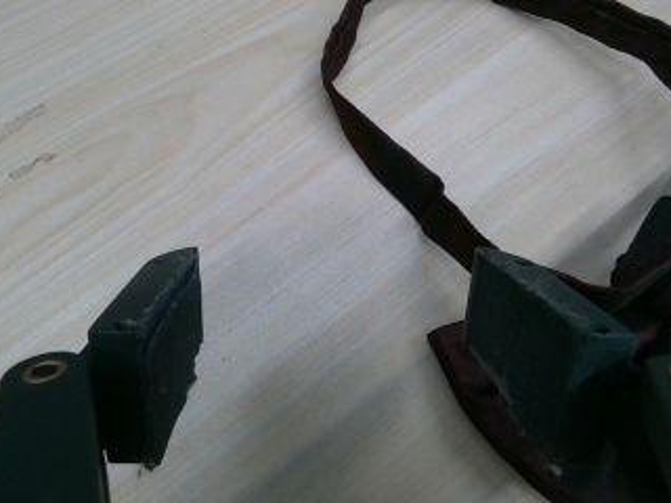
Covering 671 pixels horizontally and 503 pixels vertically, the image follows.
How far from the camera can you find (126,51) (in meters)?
0.188

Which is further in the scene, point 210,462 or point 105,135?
point 105,135

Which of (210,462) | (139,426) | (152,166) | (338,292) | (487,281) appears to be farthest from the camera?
(152,166)

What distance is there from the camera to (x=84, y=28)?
0.196 metres

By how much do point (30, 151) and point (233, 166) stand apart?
0.269ft

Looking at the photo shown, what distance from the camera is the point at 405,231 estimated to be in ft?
0.489

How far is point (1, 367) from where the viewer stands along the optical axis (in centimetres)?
13.0

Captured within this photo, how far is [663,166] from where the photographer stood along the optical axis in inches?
6.25

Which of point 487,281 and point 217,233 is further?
point 217,233

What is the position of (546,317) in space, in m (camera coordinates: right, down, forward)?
(0.034, 0.011, 0.078)

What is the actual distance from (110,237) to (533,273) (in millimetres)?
129

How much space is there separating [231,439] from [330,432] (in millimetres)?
27

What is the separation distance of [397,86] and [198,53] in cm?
8.4

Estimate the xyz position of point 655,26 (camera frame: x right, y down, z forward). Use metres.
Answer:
(0.113, -0.080, 0.171)

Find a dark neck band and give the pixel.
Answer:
(397, 170)

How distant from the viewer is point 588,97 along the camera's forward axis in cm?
17.2

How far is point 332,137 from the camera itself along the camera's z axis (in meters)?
0.166

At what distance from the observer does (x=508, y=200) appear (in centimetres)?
15.4
